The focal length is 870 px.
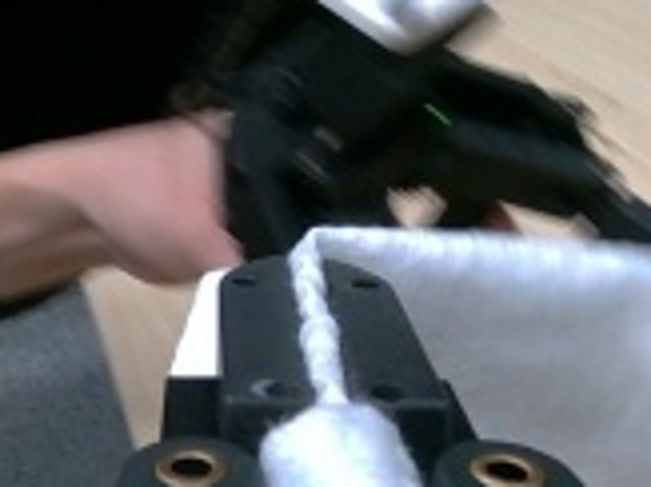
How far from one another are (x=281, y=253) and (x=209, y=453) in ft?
0.454

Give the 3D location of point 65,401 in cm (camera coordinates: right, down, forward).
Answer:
(-42.2, 25.6, 136.3)

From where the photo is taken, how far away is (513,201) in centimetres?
25.0

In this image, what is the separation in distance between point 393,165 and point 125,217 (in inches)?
3.44

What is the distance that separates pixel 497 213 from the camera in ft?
0.865

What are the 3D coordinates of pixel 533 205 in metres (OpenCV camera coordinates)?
(0.057, -0.010, 0.252)

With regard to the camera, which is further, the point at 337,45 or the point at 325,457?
the point at 337,45

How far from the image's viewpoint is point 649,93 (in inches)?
18.44

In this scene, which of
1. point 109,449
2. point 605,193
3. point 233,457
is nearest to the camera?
point 233,457

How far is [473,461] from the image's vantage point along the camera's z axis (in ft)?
0.236

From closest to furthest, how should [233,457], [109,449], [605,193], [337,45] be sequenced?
[233,457] → [337,45] → [605,193] → [109,449]

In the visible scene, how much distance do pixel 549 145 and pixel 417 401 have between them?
0.612 feet

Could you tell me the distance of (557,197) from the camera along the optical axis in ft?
0.821

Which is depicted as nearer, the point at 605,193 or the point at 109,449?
the point at 605,193

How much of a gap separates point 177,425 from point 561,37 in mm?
497

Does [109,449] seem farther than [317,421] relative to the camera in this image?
Yes

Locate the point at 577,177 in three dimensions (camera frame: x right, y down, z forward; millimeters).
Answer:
(66, -18, 245)

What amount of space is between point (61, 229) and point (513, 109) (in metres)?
0.148

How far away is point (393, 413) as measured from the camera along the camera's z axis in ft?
0.256

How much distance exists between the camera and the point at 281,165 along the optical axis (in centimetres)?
21.9

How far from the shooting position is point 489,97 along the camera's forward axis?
0.823ft

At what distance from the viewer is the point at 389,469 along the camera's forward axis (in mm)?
72

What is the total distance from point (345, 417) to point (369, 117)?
151 mm
